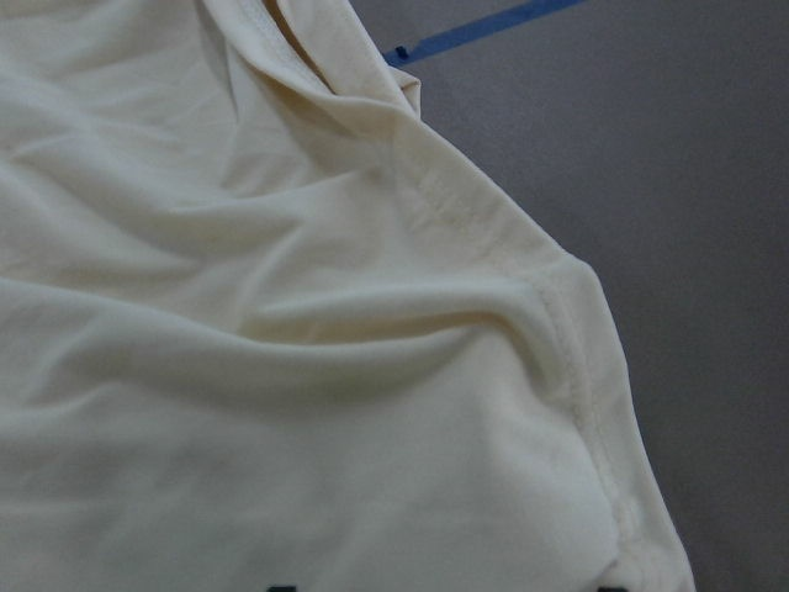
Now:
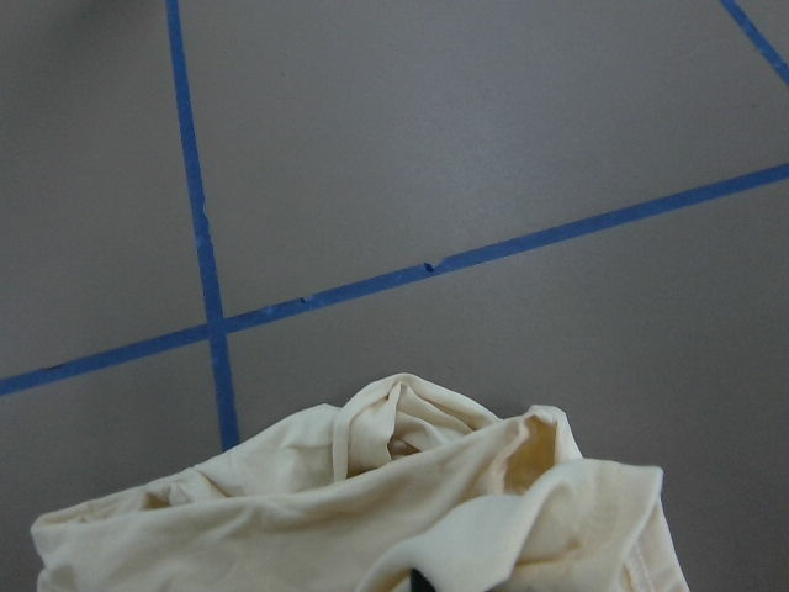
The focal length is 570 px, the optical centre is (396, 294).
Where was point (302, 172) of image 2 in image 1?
out of view
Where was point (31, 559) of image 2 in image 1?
out of view
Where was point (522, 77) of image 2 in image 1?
out of view
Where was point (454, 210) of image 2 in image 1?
out of view
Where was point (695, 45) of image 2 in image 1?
out of view
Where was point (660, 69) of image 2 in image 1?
out of view
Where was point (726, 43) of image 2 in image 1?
out of view
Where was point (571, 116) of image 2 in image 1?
out of view
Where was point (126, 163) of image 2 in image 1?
out of view
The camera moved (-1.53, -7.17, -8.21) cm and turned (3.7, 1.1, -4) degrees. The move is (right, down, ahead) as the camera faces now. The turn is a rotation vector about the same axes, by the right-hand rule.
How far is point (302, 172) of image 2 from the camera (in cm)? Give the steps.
In image 1: out of view, so can't triangulate
Depth ≈ 37.4 cm
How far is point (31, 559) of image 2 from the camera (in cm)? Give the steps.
In image 1: out of view, so can't triangulate
Depth ≈ 27.6 cm
